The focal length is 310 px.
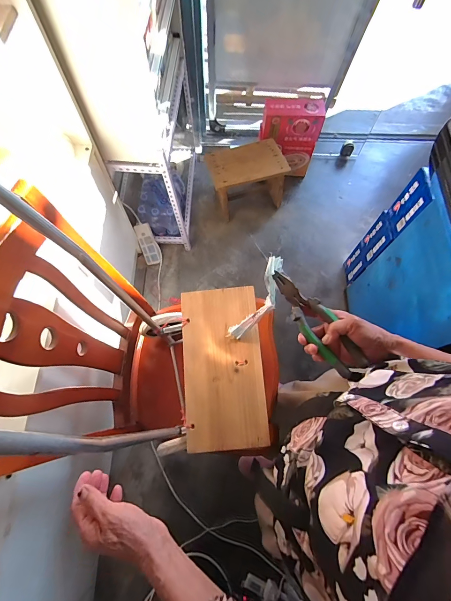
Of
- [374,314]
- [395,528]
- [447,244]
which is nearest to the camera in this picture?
[395,528]

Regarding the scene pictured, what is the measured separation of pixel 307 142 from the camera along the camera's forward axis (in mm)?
1464

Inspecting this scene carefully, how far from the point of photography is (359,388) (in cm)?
35.4

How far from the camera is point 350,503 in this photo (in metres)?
0.230

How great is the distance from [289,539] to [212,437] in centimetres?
27.2

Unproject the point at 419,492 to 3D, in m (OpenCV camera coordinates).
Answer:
(0.125, 0.124, 0.198)

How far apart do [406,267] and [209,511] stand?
1.104 metres

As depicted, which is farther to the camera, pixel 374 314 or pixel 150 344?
pixel 374 314

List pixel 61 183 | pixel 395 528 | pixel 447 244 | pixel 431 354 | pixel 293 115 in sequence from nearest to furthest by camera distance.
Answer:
pixel 395 528, pixel 431 354, pixel 447 244, pixel 61 183, pixel 293 115

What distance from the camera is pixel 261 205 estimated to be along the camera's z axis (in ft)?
5.225

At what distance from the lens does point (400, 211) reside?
100.9 cm

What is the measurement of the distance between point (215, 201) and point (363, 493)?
1643 millimetres

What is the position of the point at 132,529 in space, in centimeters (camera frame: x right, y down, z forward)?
(-10.0, 24.6, 32.9)

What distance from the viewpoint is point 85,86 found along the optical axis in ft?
2.731

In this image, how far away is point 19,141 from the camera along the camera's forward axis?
2.710 ft

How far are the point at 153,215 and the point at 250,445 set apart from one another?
41.57 inches

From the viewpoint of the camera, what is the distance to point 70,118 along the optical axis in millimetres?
834

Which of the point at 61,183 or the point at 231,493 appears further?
the point at 231,493

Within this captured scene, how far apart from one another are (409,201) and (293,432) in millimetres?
862

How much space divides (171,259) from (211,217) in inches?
14.33

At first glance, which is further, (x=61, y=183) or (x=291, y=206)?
(x=291, y=206)

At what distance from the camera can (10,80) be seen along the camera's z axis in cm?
71.9

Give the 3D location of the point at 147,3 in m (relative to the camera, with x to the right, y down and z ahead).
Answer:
(-0.191, -0.727, 0.751)
